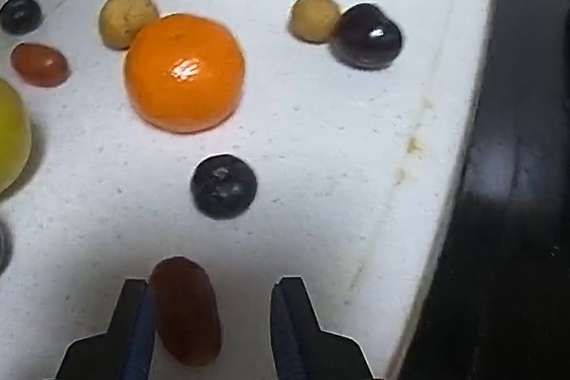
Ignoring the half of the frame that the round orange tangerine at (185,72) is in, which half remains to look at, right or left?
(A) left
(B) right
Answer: B
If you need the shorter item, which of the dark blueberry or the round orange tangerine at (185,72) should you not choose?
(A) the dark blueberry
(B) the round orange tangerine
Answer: B
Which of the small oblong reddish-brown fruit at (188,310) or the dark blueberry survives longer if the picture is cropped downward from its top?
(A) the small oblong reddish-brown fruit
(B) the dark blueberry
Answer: A
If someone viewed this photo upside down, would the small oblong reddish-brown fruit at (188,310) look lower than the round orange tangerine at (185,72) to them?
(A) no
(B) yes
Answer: A
